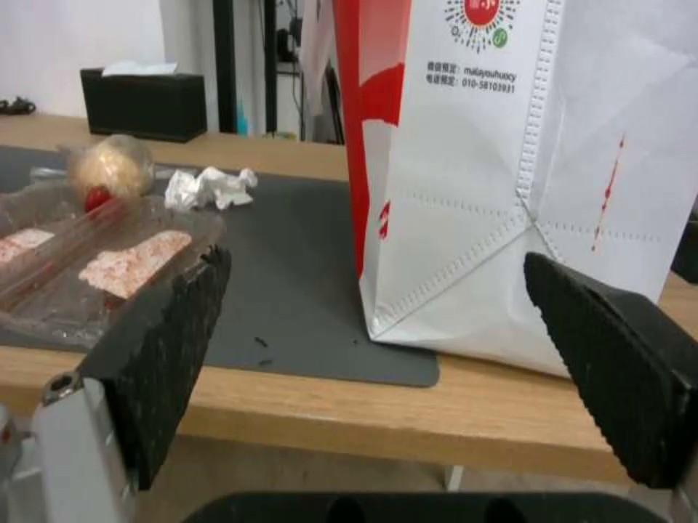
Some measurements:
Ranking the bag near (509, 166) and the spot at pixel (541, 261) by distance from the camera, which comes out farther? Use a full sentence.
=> Depth comparison of the bag near (509, 166) and the spot at pixel (541, 261): the farther is the bag near (509, 166).
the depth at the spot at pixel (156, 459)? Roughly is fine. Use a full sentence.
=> Measured from the camera, the spot at pixel (156, 459) is 8cm away.
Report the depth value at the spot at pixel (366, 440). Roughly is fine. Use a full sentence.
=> The spot at pixel (366, 440) appears at a camera distance of 24cm.
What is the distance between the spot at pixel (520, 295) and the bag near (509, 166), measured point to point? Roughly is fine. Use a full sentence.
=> The direct distance between the spot at pixel (520, 295) and the bag near (509, 166) works out to 7cm.
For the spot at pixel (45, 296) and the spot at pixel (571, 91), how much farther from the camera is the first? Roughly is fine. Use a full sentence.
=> Relative to the spot at pixel (571, 91), the spot at pixel (45, 296) is further back by 8cm.
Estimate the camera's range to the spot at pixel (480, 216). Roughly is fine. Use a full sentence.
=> The range from the camera to the spot at pixel (480, 216) is 25cm.
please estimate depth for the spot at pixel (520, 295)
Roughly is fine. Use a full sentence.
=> Seen from the camera, the spot at pixel (520, 295) lies at a depth of 25cm.
